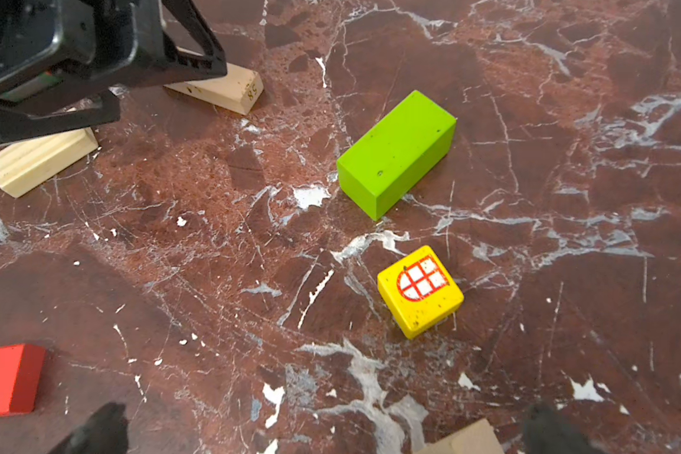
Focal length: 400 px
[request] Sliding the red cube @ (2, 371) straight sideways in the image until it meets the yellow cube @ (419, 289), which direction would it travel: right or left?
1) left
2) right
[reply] 2)
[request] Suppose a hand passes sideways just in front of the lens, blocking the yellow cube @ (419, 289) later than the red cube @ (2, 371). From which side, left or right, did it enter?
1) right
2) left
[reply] 2)
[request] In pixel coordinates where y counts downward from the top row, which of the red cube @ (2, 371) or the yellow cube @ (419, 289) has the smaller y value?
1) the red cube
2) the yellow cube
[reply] 2)
